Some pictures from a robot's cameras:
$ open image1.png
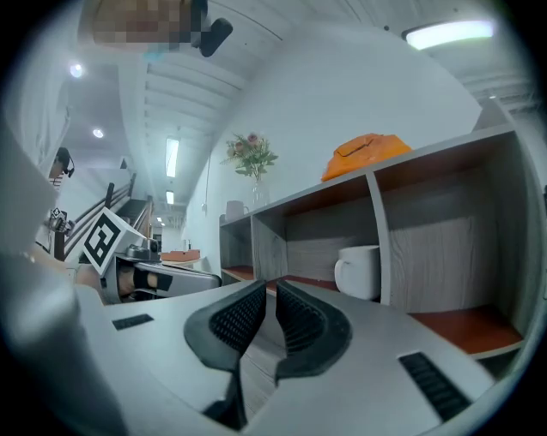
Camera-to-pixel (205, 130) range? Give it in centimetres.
about 177.8 centimetres
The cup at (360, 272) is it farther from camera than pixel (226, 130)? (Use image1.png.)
no
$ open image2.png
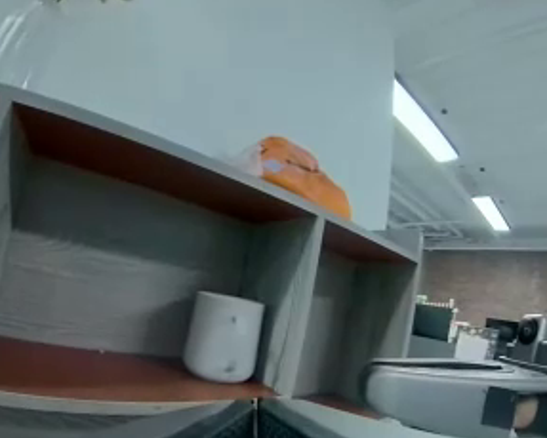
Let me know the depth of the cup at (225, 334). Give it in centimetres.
about 28.7 centimetres
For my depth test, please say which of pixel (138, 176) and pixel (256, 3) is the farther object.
pixel (256, 3)
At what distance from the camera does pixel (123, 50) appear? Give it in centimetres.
about 33.7 centimetres
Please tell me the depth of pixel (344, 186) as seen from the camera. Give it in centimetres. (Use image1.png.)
about 20.5 centimetres
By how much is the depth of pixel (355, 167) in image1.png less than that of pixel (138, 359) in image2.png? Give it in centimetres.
11.1 centimetres
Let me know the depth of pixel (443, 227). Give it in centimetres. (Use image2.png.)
about 403.4 centimetres
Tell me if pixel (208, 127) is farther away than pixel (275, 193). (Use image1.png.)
yes
